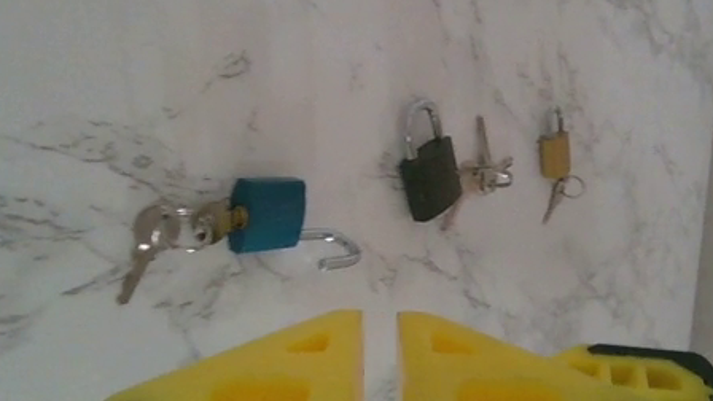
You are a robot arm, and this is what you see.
### Which direction, left or right, should a viewer glance to move from the silver key at (156, 225) over to the blue padlock at (272, 201) in this picture? Format: JSON
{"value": "right"}

### Does reaching the brass padlock at (556, 145) with the camera take a longer move than reaching the silver key at (156, 225)? Format: JSON
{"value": "yes"}

### Sweeping sideways from the photo's centre, which direction gets you to the edge without ever passing the brass padlock at (556, 145), right or left? Format: JSON
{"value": "left"}

### With 12 o'clock as straight ahead, which is closer to the direction of the silver key at (156, 225) for a viewer in front of the camera looking back at it: 9 o'clock or 3 o'clock? Format: JSON
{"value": "3 o'clock"}

### If a photographer sorted just the brass padlock at (556, 145) and the blue padlock at (272, 201) into near and far layers, would the brass padlock at (556, 145) go in the foreground or the background? Format: JSON
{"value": "the background"}

### Switching this landscape shot to portrait by rotating it 90 degrees to the left, is the blue padlock at (272, 201) above or below the small black padlock at (428, 169)? Format: JSON
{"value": "below"}

